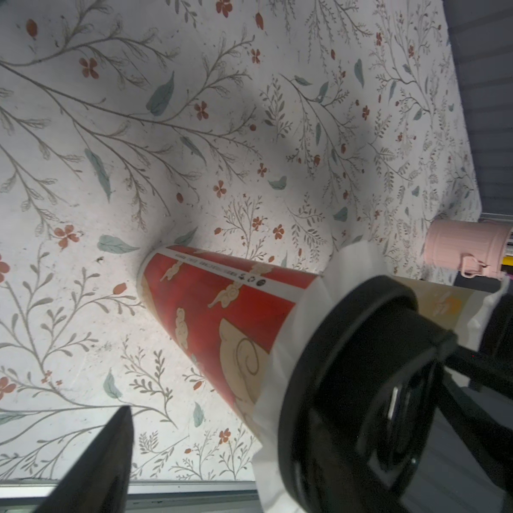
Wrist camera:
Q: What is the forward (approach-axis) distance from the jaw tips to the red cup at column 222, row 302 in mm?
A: 58
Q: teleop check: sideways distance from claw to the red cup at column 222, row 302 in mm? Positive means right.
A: +4
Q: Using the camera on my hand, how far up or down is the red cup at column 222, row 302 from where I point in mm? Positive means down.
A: -3
